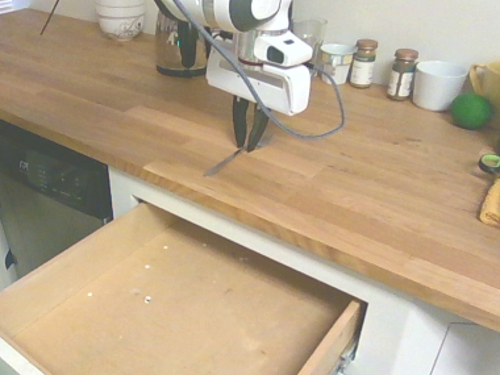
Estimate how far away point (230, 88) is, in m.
0.890
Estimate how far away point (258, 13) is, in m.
0.710
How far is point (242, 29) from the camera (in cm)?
72.1
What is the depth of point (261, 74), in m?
0.834
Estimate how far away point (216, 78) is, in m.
0.908
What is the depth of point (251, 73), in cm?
84.7
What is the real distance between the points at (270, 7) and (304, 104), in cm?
16.6
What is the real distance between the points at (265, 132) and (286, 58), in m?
0.157
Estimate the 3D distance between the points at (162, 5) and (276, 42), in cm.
18.1
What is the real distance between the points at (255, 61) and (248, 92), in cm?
6.1
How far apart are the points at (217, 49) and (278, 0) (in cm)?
17.1
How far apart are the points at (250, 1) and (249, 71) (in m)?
0.172
